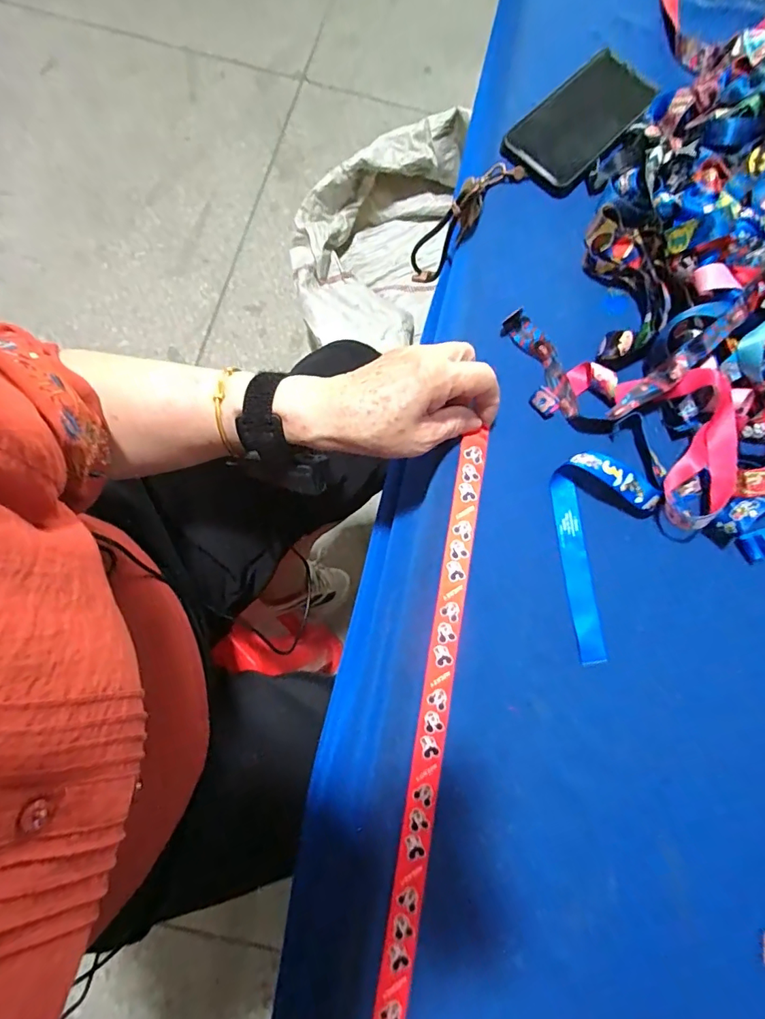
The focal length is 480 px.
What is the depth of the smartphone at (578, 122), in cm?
45.0
